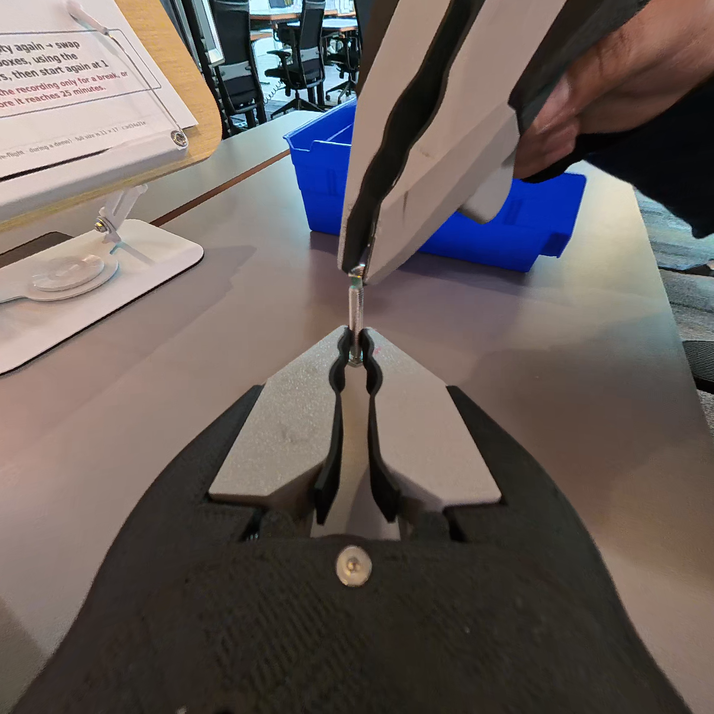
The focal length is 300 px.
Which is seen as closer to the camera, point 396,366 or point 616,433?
point 396,366

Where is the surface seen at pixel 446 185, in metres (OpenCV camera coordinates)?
(0.028, -0.054, 0.094)

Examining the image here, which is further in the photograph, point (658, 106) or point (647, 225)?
point (647, 225)

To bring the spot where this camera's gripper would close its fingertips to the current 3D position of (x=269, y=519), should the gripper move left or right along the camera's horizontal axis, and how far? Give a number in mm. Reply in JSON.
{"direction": "left", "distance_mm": 17}

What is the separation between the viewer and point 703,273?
1.630 metres

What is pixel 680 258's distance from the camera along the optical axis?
173.2cm

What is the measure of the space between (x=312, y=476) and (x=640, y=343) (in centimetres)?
32.4

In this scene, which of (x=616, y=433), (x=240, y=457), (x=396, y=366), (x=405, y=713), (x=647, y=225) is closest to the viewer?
(x=405, y=713)

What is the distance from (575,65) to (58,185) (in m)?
0.276

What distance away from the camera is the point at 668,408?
0.219 m

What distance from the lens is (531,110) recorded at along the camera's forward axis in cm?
8.6

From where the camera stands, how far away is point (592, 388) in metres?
0.231

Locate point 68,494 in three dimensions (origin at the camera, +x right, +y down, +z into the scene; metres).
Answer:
(-0.174, 0.083, 0.181)

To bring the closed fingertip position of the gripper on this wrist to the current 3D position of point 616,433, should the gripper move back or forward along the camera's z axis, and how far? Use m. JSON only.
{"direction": "forward", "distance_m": 0.054}

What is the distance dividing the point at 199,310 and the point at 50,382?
0.401 ft

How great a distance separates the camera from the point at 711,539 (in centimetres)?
16.6

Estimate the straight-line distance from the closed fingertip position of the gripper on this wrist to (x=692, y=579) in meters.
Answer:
0.217

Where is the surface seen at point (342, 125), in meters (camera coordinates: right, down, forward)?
(-0.020, -0.314, 0.407)

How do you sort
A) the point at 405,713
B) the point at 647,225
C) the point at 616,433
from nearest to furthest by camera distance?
1. the point at 405,713
2. the point at 616,433
3. the point at 647,225

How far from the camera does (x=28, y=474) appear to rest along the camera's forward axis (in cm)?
18.9

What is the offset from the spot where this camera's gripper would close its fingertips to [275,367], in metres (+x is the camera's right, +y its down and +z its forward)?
(-0.066, 0.023, 0.092)

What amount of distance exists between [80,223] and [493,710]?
57.4 centimetres

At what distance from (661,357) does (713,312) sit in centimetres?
185.6

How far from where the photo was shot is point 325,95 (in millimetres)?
3969

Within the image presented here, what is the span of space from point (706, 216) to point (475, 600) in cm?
27.0

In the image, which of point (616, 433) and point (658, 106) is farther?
point (616, 433)

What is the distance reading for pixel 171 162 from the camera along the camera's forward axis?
0.254m
